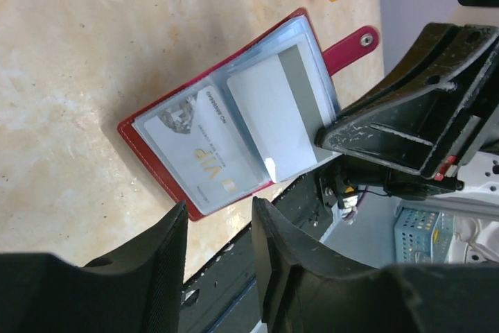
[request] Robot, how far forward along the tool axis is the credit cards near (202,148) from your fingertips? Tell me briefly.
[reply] 64 mm.
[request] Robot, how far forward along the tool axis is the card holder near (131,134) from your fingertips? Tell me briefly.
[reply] 71 mm.
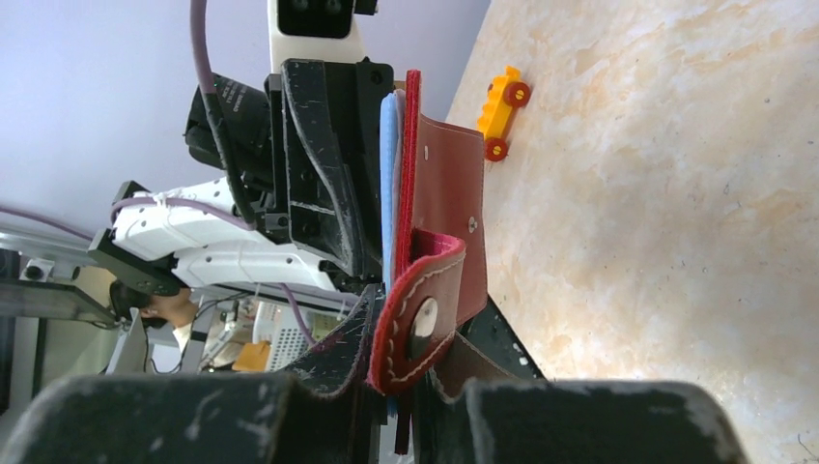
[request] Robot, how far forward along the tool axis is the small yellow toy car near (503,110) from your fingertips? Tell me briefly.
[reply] 331 mm.
